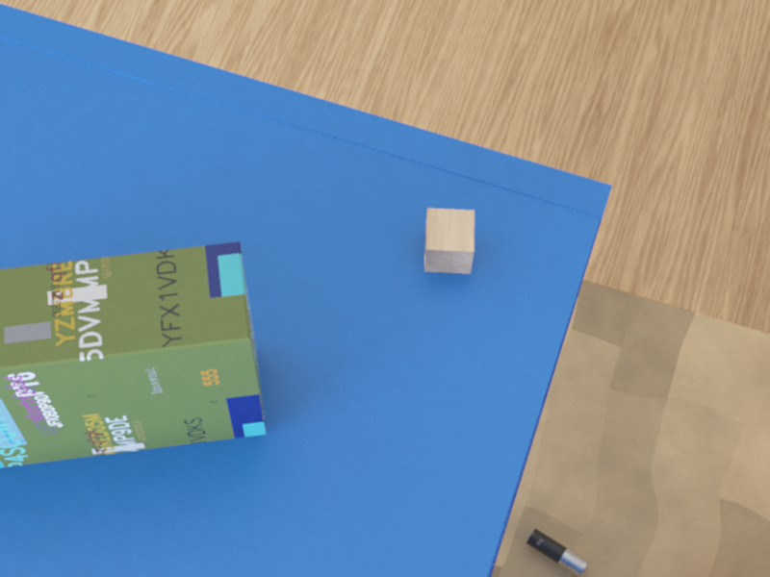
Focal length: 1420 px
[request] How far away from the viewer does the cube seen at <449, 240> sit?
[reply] 22.2 in.
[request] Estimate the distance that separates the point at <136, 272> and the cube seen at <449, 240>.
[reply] 5.5 in.
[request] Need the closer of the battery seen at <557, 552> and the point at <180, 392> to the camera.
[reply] The point at <180, 392>.
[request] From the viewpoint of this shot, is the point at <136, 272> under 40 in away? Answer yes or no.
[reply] Yes.
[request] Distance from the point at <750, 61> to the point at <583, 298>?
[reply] 40.0 in.
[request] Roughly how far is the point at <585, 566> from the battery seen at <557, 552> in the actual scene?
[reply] 1.0 in.
